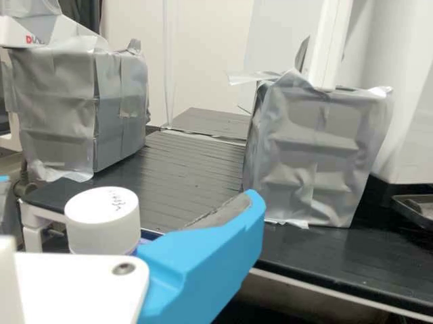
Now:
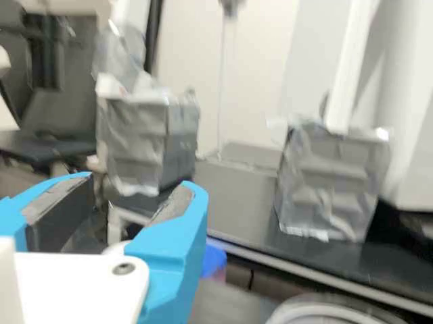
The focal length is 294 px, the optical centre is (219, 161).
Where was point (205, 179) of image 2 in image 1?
[159, 158]
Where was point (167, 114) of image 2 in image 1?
[94, 69]
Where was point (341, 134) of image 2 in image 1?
[327, 93]
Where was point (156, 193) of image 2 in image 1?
[89, 176]
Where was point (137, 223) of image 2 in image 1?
[58, 221]
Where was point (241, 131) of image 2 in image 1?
[206, 97]
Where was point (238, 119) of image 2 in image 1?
[202, 84]
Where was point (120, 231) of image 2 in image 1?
[39, 233]
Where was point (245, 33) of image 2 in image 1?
out of view
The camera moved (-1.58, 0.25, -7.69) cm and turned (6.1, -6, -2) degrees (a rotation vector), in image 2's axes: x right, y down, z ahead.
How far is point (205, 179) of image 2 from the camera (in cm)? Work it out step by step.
Same point in image 1: (159, 158)
Lens distortion: small
With the camera's turn undone = (159, 158) rotated by (-6.1, 6, 2) degrees = (190, 188)
Disparity in x = 190 - 205 = -15 px
Pixels from centre = 190 - 219 = -29 px
Depth = (focal length · move right - pixels from centre · move ahead) / disparity = (294 · (-1.58) - (-29) · (-7.69)) / (-15) = (-464.52 - 223.01) / (-15) = -687.53 / (-15) = 45.8 cm
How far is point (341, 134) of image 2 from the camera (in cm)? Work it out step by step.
Same point in image 1: (327, 93)
Lens distortion: small
With the camera's turn undone = (327, 93) rotated by (-6.1, 6, 2) degrees = (363, 127)
Disparity in x = 363 - 341 = 22 px
Pixels from centre = 363 - 219 = 144 px
Depth = (focal length · move right - pixels from centre · move ahead) / disparity = (294 · (-1.58) - 144 · (-7.69)) / 22 = (-464.52 - (-1107.36)) / 22 = 642.84 / 22 = 29.2 cm
